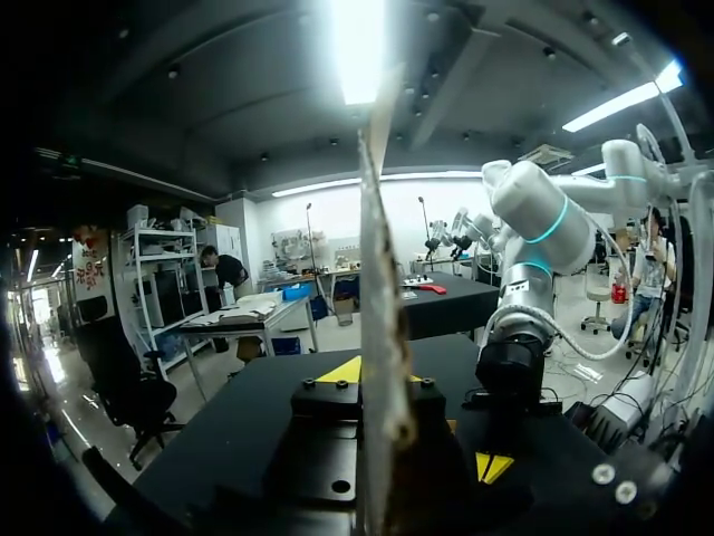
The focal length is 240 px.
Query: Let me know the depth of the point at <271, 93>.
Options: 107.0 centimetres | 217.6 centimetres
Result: 217.6 centimetres
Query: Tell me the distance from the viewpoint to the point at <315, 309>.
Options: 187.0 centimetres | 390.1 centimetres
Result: 390.1 centimetres
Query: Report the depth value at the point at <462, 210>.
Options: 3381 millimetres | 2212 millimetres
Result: 2212 millimetres
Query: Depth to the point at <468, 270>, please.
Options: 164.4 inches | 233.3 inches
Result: 164.4 inches
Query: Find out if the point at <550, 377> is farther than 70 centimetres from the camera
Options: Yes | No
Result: Yes
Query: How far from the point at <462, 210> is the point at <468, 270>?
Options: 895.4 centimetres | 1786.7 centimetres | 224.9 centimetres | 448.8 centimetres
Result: 224.9 centimetres
